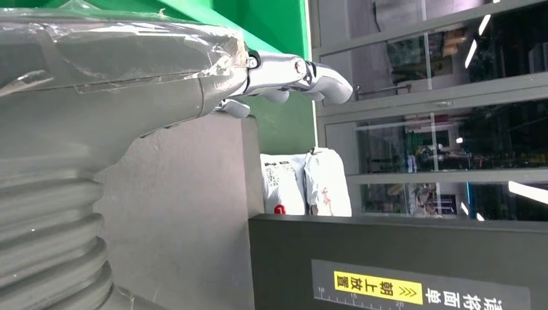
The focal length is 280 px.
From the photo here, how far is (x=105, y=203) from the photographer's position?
21.3 centimetres
